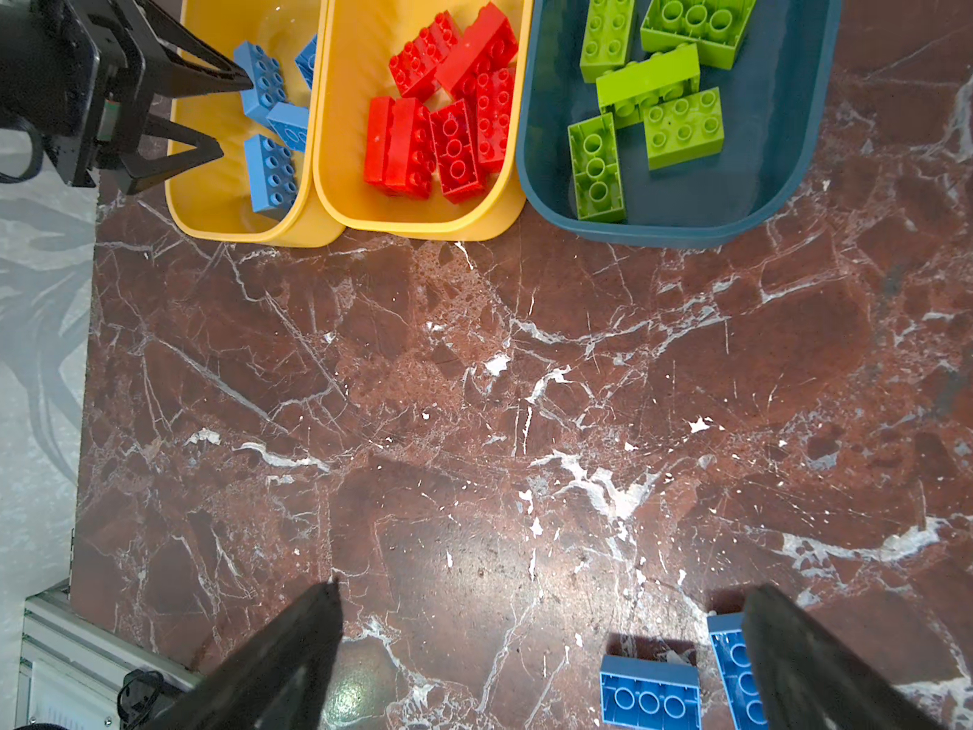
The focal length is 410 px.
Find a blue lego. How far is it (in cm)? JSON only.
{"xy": [650, 693], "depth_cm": 27.2}
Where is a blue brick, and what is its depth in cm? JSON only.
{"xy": [265, 95], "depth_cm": 37.5}
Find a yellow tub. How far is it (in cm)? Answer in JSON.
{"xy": [367, 31], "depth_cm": 33.4}
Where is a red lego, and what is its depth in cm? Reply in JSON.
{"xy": [484, 52], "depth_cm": 30.5}
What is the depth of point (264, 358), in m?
0.411
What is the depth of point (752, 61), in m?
0.272
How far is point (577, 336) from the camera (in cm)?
31.3
